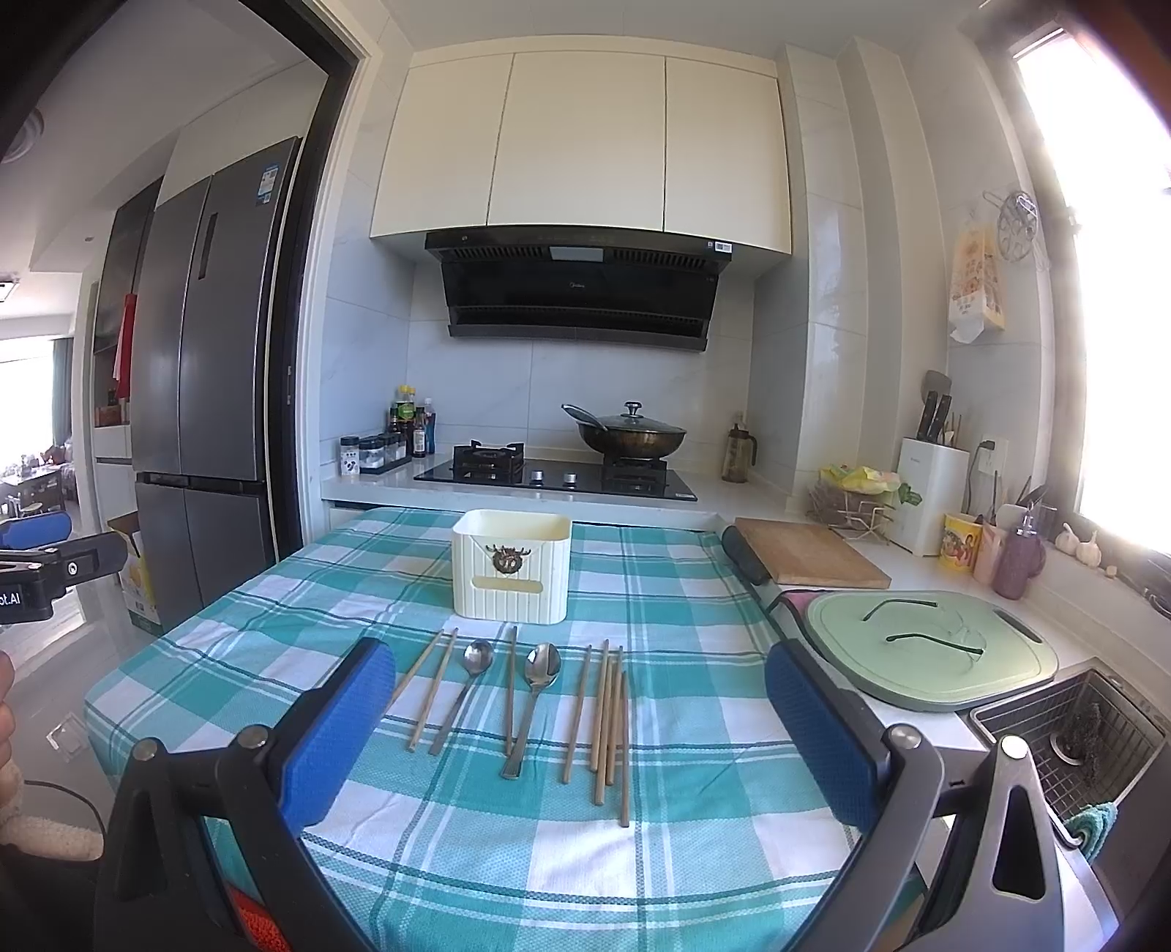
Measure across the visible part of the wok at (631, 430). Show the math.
Physical span ≈ 29.7 cm
Edges: (579, 430), (684, 430)
Span in pixels = 684 - 579 = 105 px
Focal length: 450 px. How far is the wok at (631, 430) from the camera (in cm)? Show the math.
Distance from the camera = focal length · physical span / span in pixels = 450 · 29.7 / 105 = 127.3 cm
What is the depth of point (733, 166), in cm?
97.4
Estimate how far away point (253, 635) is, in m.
0.46
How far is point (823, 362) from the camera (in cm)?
99.7
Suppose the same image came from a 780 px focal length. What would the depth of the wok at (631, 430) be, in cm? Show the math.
Distance from the camera = focal length · physical span / span in pixels = 780 · 29.7 / 105 = 220.6 cm
